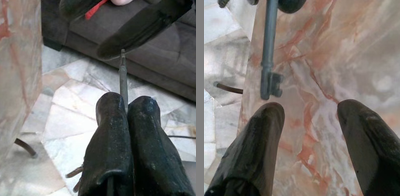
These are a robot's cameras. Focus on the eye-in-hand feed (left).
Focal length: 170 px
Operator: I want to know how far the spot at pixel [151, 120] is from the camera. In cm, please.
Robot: 7.3 cm
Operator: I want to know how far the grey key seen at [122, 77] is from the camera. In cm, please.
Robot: 13.5 cm
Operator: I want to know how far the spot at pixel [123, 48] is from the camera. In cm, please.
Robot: 13.8 cm
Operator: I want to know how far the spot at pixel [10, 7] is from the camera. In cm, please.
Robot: 33.7 cm
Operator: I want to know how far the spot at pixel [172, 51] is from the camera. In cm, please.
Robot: 98.7 cm
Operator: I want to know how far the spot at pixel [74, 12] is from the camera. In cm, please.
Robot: 12.7 cm
